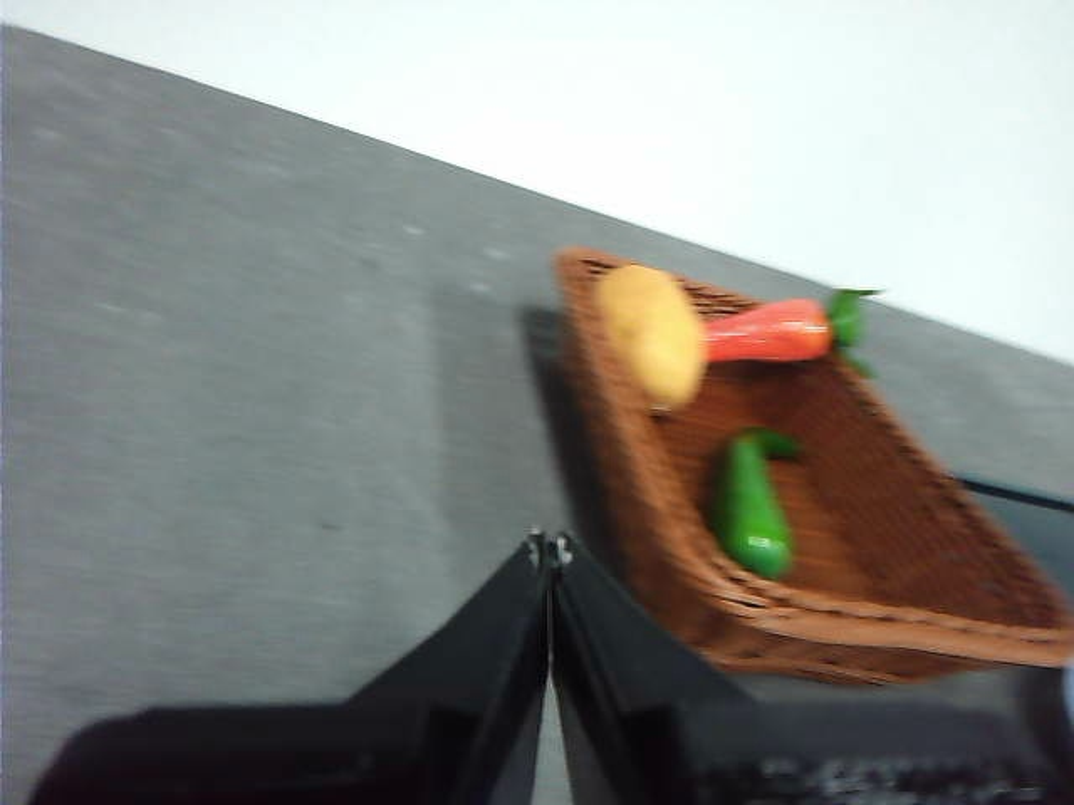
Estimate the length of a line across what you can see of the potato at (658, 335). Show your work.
True span ≈ 8.2 cm
Opposite edges: (615, 270), (696, 391)
Span in pixels = √((696 - 615)² + (391 - 270)²) = 146 px
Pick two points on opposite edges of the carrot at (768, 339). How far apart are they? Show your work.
True span ≈ 3.6 cm
Opposite edges: (765, 303), (771, 360)
Span in pixels = √((771 - 765)² + (360 - 303)²) = 57 px
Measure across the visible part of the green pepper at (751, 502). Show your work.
True span ≈ 2.9 cm
Opposite edges: (714, 501), (779, 503)
Span in pixels = √((779 - 714)² + (503 - 501)²) = 65 px
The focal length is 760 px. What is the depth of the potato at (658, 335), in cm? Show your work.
Distance = focal length · true span / span in pixels = 760 · 8.2 / 146 = 42.7 cm
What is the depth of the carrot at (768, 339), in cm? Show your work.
Distance = focal length · true span / span in pixels = 760 · 3.6 / 57 = 48.0 cm
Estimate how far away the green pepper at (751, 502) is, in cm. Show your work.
Distance = focal length · true span / span in pixels = 760 · 2.9 / 65 = 33.9 cm
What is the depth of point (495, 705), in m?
0.08
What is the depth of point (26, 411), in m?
0.28
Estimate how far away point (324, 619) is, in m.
0.26
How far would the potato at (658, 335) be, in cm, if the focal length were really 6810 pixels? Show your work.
Distance = focal length · true span / span in pixels = 6810 · 8.2 / 146 = 382.5 cm
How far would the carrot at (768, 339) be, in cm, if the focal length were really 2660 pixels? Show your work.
Distance = focal length · true span / span in pixels = 2660 · 3.6 / 57 = 168.0 cm
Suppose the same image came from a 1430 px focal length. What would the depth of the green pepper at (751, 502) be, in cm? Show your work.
Distance = focal length · true span / span in pixels = 1430 · 2.9 / 65 = 63.8 cm
